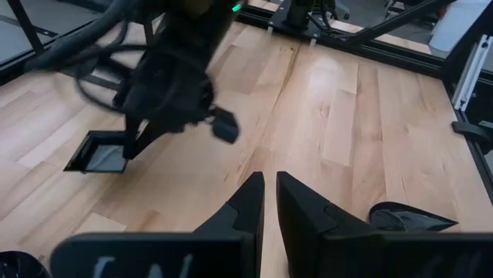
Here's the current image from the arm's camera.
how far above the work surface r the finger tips The tips are 6.9 inches up.
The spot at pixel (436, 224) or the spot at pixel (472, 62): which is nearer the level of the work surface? It's the spot at pixel (436, 224).
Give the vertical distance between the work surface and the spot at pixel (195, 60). Its height is 5.8 inches.
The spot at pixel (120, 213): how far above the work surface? Its height is 0.0 inches.
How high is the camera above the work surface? It's 10.5 inches up.
